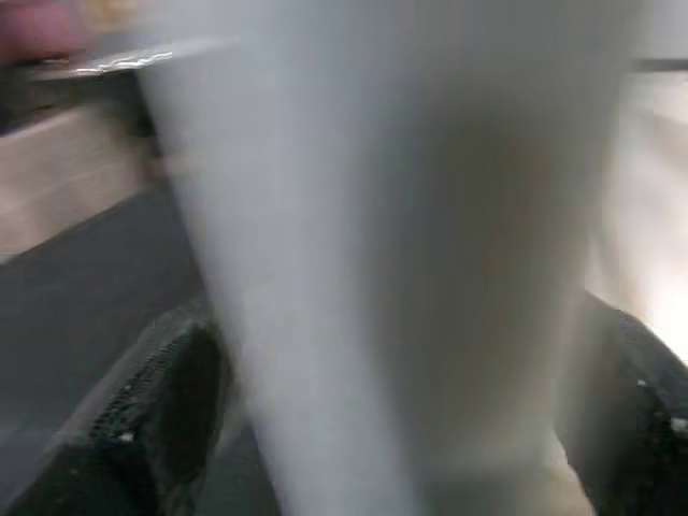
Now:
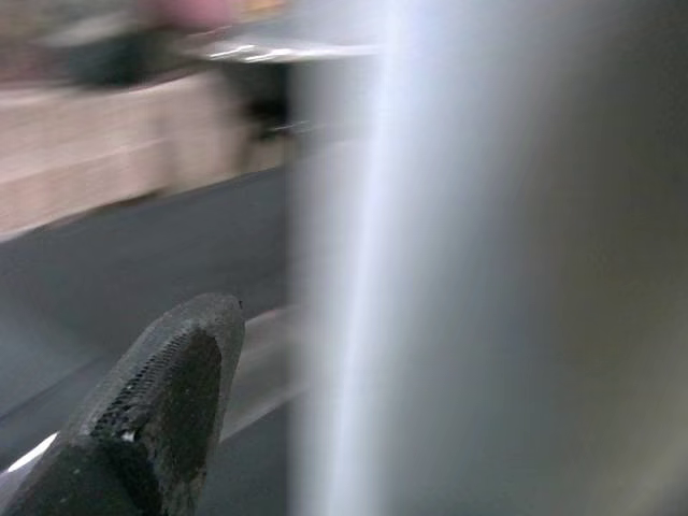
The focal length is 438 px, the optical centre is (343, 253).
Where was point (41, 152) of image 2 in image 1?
out of view
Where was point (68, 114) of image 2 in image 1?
out of view
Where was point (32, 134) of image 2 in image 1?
out of view
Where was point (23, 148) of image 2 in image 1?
out of view
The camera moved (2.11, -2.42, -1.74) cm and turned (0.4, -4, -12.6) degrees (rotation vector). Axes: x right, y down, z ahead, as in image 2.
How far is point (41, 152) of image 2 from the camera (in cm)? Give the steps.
Same point in image 1: out of view, so can't triangulate
Depth ≈ 79.8 cm
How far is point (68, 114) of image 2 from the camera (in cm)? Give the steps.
Same point in image 1: out of view, so can't triangulate
Depth ≈ 81.3 cm
